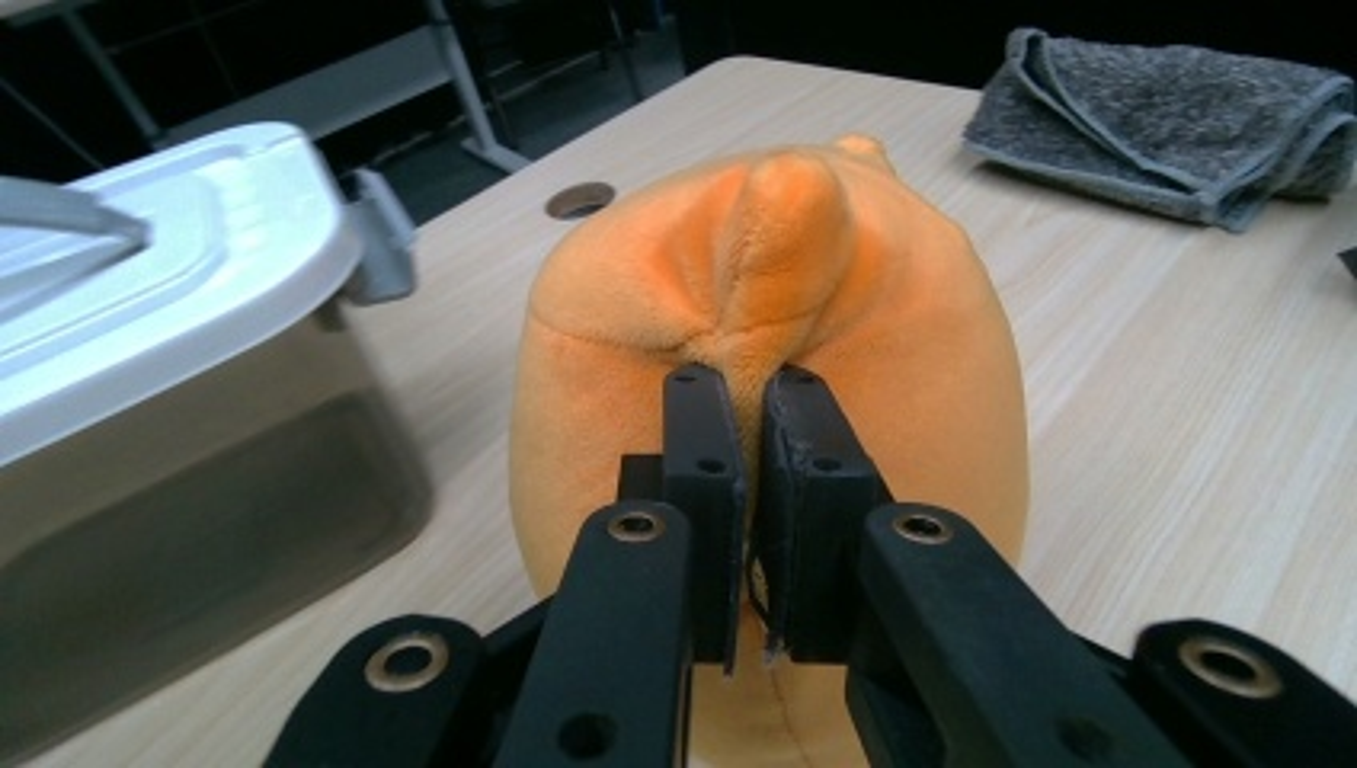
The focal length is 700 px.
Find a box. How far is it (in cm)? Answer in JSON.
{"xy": [212, 484], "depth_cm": 22.1}
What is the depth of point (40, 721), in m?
0.241
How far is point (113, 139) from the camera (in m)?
1.593
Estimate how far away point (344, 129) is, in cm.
210.3
